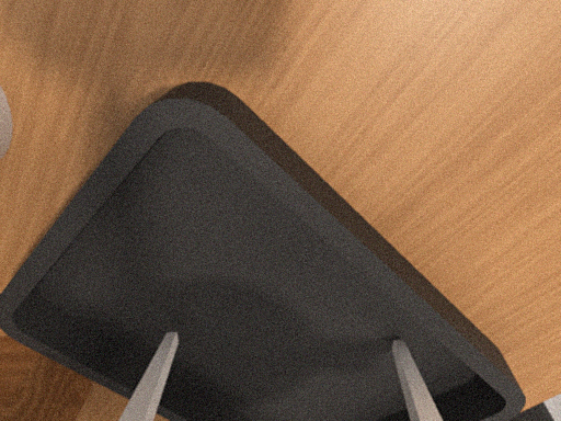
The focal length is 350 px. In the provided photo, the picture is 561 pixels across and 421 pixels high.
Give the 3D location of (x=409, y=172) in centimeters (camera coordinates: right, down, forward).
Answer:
(3.7, -1.1, 10.0)

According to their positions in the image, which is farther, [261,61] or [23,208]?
[23,208]

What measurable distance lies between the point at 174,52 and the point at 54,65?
0.106ft

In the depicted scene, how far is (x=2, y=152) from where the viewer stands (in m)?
0.102

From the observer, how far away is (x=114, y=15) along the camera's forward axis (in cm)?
8.4

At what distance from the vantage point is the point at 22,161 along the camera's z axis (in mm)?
106

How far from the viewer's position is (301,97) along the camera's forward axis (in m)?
0.091

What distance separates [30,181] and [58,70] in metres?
0.038

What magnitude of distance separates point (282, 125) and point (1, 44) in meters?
0.073

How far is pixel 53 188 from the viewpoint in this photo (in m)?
0.110

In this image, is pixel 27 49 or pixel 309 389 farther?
pixel 309 389

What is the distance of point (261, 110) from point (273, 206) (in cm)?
2.8

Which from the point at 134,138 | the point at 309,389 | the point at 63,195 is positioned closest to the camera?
the point at 134,138

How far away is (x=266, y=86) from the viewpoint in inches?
3.55

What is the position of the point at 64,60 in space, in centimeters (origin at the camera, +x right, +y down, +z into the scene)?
(-5.5, -3.8, 9.0)

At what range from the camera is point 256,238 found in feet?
0.367

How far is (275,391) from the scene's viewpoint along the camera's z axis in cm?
15.5
